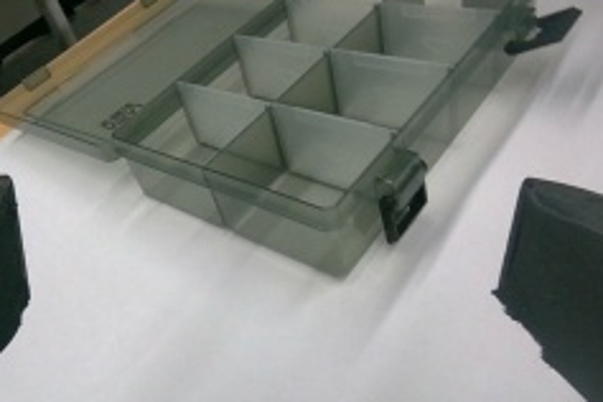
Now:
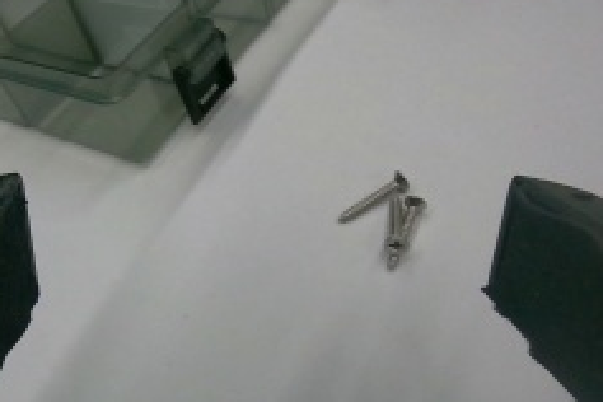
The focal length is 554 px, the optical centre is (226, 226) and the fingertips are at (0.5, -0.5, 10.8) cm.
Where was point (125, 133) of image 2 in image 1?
[319, 244]
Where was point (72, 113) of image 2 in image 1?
[262, 218]
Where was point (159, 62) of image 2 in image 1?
[368, 191]
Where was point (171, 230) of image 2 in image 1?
[374, 347]
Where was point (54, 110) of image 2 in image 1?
[246, 214]
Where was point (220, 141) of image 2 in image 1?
[414, 261]
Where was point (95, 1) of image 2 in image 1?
[295, 120]
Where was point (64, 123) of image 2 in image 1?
[257, 227]
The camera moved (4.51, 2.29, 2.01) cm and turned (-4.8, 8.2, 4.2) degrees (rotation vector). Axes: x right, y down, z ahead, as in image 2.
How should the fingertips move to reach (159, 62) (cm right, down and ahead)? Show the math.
In image 1: (368, 191)
Lens distortion: small
Corrected for the turn = (368, 191) rotated by (4.8, -8.2, -4.2) degrees = (282, 138)
Shift in x = 282 - 159 = 123 px
Pixels from centre = 282 - 226 = 56 px
Depth = (focal length * move right - pixels from centre * move ahead) / shift = (554 * 4.51 - 56 * 2.01) / 123 = (2498.54 - 112.56) / 123 = 2385.98 / 123 = 19.4 cm
Right of the camera = (x - centre x) * depth / focal length = (159 - 226) * 19.4 / 554 = -2.3 cm
Down from the camera = (y - centre y) * depth / focal length = (62 - 226) * 19.4 / 554 = -5.7 cm
From the fingertips = (right, down, depth) - fingertips = (-2.3, -5.7, 19.4) - (0.5, -0.5, 10.8) = (-2.8, -5.2, 8.6) cm
If I closed now, would that point be between the fingertips? no
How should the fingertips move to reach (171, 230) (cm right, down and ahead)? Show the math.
In image 1: (374, 347)
Lens distortion: small
Corrected for the turn = (374, 347) rotated by (4.8, -8.2, -4.2) degrees = (297, 289)
Shift in x = 297 - 171 = 126 px
Pixels from centre = 297 - 226 = 71 px
Depth = (focal length * move right - pixels from centre * move ahead) / shift = (554 * 4.51 - 71 * 2.01) / 126 = (2498.54 - 142.71) / 126 = 2355.83 / 126 = 18.7 cm
Right of the camera = (x - centre x) * depth / focal length = (171 - 226) * 18.7 / 554 = -1.9 cm
Down from the camera = (y - centre y) * depth / focal length = (230 - 226) * 18.7 / 554 = 0.1 cm
From the fingertips = (right, down, depth) - fingertips = (-1.9, 0.1, 18.7) - (0.5, -0.5, 10.8) = (-2.4, 0.6, 7.9) cm
If I closed now, would that point be between the fingertips? no
